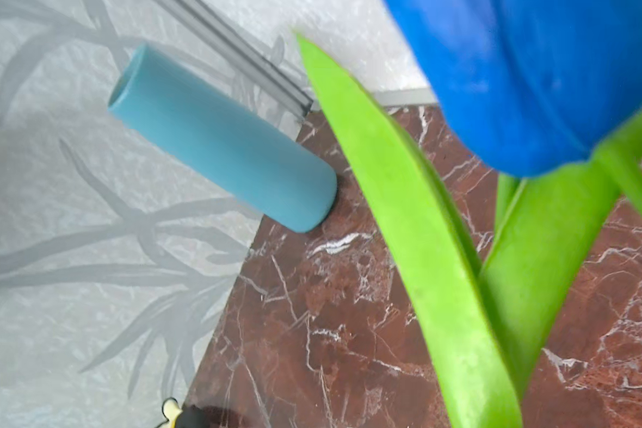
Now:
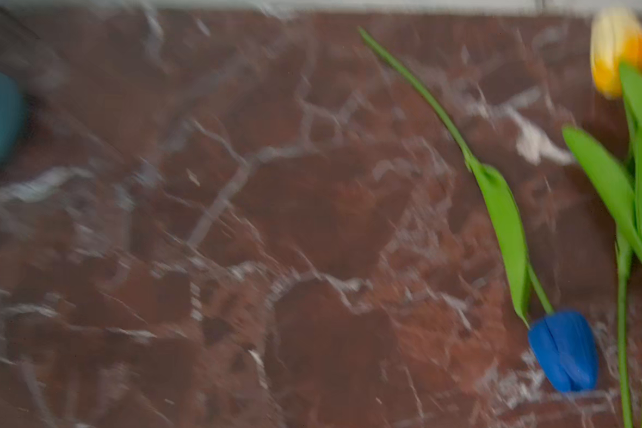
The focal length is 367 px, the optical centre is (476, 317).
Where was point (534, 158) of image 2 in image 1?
out of view
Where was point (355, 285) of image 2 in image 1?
[570, 363]
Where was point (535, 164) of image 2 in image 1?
out of view
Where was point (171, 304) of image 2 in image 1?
[417, 350]
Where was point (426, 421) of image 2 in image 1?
out of view
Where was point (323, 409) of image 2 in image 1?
out of view
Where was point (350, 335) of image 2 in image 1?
[563, 410]
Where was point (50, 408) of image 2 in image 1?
[332, 409]
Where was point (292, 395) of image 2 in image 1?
out of view
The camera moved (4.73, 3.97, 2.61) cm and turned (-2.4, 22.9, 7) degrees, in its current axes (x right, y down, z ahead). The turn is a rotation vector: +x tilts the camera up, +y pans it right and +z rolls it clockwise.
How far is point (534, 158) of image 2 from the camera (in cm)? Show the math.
In image 1: out of view, so can't triangulate
Estimated depth ≈ 25.5 cm
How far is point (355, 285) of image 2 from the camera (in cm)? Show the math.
In image 1: (570, 363)
Lens distortion: small
Corrected for the turn = (570, 363) rotated by (2.4, -22.9, -7) degrees = (425, 344)
Shift in x = 425 − 355 = 70 px
Pixels from centre = 425 − 476 = -51 px
Depth = (focal length × move right − pixels from centre × move ahead) / shift = (367 × 4.73 − (-51) × 2.61) / 70 = (1735.91 − (-133.11)) / 70 = 1869.02 / 70 = 26.7 cm
